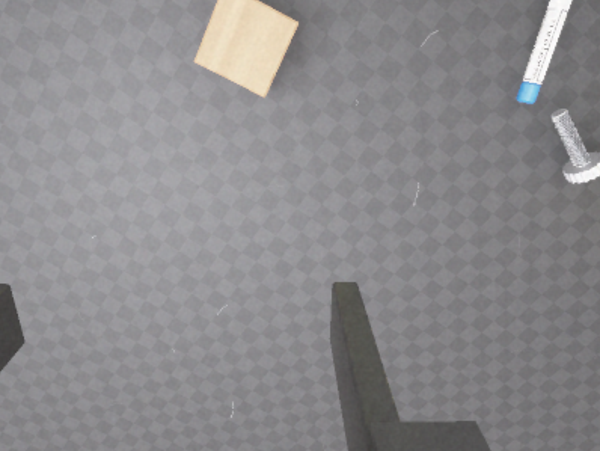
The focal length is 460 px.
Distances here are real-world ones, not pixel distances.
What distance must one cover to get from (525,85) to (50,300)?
294 mm

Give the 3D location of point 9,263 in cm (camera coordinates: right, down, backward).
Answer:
(-17.3, 2.3, -26.8)

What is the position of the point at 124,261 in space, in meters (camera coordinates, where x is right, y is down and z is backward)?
(-0.105, 0.022, -0.269)

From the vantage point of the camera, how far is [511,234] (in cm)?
26.7

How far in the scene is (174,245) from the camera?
266 millimetres

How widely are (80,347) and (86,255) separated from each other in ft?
0.22

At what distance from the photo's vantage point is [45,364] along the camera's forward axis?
0.971ft

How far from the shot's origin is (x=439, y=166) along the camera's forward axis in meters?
0.25

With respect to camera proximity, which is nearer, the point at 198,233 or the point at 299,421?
the point at 198,233

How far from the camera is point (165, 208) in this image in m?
0.26

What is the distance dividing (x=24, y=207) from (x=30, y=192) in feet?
0.03

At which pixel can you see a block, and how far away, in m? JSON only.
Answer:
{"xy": [244, 41], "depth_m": 0.194}

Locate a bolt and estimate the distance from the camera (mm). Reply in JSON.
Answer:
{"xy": [576, 153], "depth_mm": 237}

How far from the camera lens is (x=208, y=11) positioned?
0.22 m

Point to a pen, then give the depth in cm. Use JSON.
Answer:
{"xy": [554, 18], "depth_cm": 21.7}

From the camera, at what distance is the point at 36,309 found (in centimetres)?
28.0

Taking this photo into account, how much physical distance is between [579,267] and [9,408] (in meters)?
0.38

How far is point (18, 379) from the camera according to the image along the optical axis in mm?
300

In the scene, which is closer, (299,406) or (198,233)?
(198,233)
